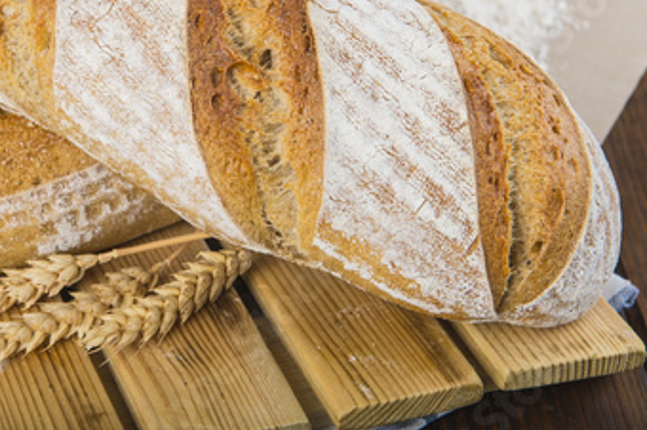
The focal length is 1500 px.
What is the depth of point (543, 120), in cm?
56.2
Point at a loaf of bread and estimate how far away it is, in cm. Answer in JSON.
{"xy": [267, 90], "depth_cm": 54.5}
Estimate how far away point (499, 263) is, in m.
0.553
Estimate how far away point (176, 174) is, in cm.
54.8
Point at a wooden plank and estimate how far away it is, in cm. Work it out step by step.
Location: (362, 349)
Edges: (244, 276), (461, 406)
Size in the image = √((461 − 244)² + (406 − 276)²) = 253 px
True size ≈ 9.5 cm
Distance from the camera = focal length × true size ÷ size in the image = 1500 × 9.5 ÷ 253 = 56.3 cm
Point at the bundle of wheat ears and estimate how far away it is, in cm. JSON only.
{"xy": [61, 320], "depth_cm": 55.5}
